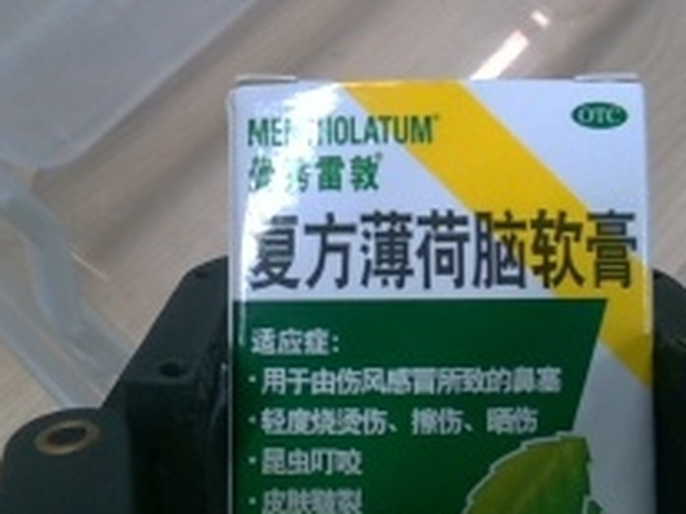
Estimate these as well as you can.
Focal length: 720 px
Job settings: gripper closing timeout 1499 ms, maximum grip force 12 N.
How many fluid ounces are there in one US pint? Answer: 16 fluid ounces
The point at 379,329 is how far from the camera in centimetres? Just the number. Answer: 8.0
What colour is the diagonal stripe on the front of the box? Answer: The diagonal stripe is yellow.
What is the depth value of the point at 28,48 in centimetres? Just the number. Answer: 24.5
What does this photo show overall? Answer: A Mentholatum ointment box with Chinese printing stands upright in front of the camera, with dark gripper parts on either side of it. Behind it is a light wood-look surface, with a translucent plastic object at the left.
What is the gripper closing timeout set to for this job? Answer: 1499 ms
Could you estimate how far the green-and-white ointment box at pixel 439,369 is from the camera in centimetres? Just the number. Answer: 7.9
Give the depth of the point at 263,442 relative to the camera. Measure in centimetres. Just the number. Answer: 7.9
